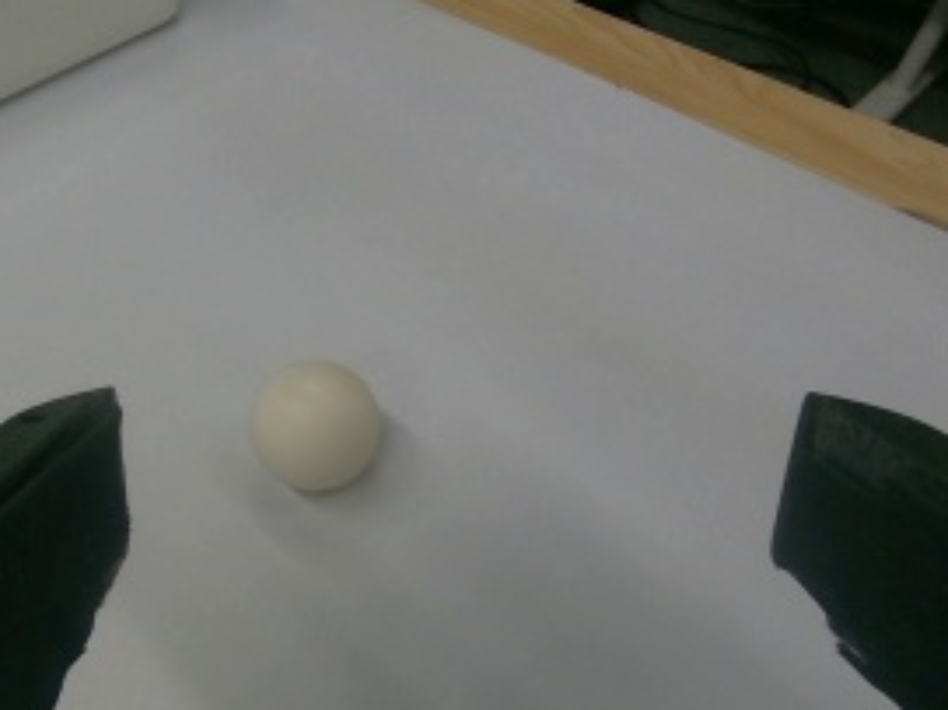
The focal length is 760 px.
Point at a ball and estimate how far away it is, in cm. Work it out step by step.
Position in the image: (313, 428)
Edge pixels: (271, 379), (362, 470)
Apparent size = √((362 - 271)² + (470 - 379)²) = 129 px
Real size ≈ 3.8 cm
Depth = focal length × real size / apparent size = 760 × 3.8 / 129 = 22.4 cm
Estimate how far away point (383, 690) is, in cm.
21.0
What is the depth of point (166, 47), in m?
0.406
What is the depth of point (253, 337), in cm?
28.6
